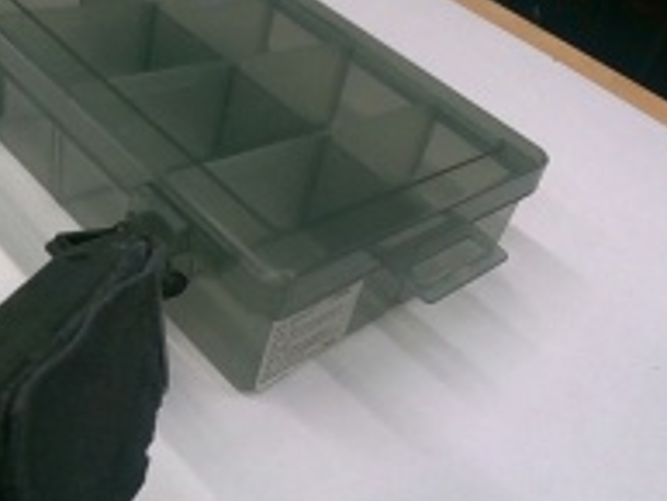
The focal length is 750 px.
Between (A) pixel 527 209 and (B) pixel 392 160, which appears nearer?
(B) pixel 392 160

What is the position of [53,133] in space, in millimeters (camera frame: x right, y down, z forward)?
(-85, -36, 235)

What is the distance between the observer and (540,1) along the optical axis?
6.436ft

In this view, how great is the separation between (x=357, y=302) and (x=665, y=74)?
62.43 inches

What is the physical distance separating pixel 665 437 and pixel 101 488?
209 millimetres

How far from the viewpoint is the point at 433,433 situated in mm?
217

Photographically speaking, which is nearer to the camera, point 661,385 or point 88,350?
point 88,350

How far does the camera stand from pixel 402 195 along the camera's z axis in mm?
225

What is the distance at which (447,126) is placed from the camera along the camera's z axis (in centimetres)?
27.8

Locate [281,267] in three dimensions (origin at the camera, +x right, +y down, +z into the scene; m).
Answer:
(-0.012, 0.004, 0.183)

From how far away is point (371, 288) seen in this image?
0.222 meters

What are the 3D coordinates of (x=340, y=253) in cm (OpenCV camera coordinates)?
(0.2, 0.1, 19.4)

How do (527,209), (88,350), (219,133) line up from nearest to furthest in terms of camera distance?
1. (88,350)
2. (219,133)
3. (527,209)

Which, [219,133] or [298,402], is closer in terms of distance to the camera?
[298,402]

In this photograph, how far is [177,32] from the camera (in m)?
0.283

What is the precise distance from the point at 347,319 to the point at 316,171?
0.049 metres

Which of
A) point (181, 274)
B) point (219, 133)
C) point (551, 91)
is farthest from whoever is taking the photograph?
point (551, 91)

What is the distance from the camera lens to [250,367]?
20.5 cm

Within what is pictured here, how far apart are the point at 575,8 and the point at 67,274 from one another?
215.6 centimetres

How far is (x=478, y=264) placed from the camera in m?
0.225

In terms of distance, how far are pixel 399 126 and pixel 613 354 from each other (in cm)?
11.2

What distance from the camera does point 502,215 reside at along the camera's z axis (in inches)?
10.64
